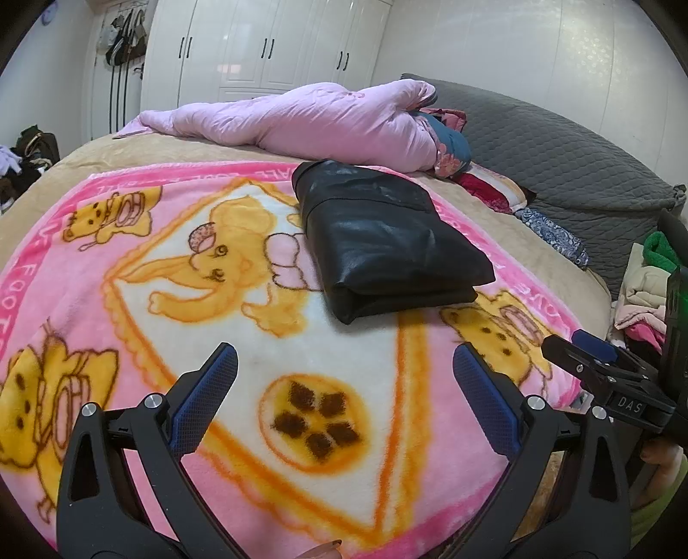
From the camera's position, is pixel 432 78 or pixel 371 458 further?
pixel 432 78

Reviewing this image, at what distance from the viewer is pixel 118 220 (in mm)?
343

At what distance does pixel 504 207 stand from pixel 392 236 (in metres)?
0.907

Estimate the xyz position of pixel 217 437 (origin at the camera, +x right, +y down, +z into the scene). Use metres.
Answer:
(-0.097, 0.126, 0.158)

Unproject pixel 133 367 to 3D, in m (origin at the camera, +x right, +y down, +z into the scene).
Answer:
(-0.197, 0.088, 0.179)

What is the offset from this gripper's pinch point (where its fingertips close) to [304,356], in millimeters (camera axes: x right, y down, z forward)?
(-38, 44, 113)

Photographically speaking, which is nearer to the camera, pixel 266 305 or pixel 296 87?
pixel 266 305

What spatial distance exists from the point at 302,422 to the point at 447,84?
2126mm

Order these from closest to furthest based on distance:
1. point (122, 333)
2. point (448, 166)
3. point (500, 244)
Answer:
1. point (122, 333)
2. point (500, 244)
3. point (448, 166)

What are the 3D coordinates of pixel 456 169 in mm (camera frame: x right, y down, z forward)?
(518, -478, 1069)

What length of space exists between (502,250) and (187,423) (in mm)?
686

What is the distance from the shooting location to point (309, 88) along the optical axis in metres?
0.791

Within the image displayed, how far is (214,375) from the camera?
0.087 meters

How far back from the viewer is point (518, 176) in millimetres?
1089

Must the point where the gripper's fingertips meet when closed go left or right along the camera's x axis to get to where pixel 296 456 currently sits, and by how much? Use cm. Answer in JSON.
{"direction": "left", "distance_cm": 3.6}

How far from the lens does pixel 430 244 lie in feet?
0.994

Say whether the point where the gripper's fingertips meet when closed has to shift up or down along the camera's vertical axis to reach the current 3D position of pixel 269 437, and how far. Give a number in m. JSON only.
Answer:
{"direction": "down", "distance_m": 0.091}

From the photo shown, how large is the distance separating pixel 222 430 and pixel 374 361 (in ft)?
0.512

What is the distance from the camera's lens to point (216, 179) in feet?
1.664

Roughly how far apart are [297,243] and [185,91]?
2484mm

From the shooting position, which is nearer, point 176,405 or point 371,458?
point 176,405

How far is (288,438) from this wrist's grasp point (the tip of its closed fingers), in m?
0.111

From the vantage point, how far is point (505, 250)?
0.599m

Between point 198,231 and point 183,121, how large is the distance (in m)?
0.947

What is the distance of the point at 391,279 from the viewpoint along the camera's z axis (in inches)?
10.90

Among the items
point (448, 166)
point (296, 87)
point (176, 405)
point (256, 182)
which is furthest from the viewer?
point (296, 87)

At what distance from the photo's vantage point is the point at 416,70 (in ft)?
5.904
